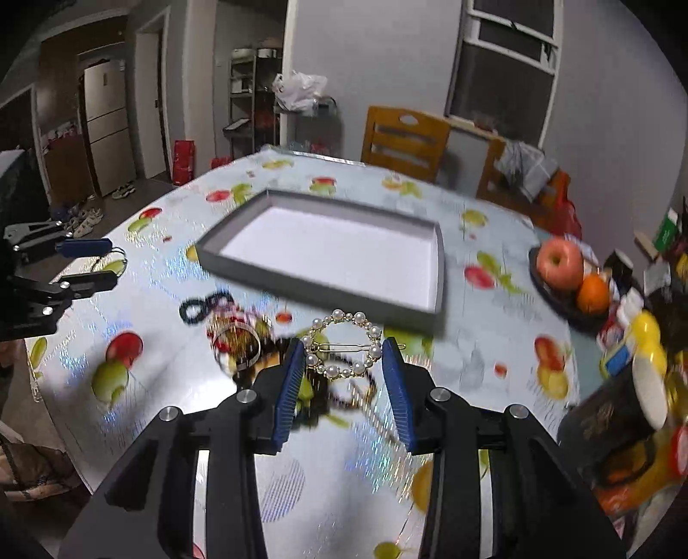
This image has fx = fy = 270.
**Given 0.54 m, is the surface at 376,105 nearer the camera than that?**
no

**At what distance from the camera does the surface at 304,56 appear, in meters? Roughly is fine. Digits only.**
1.09

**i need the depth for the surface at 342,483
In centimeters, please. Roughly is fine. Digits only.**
16

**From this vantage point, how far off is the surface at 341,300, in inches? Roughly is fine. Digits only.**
10

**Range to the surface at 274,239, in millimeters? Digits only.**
369

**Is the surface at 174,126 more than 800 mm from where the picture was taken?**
yes

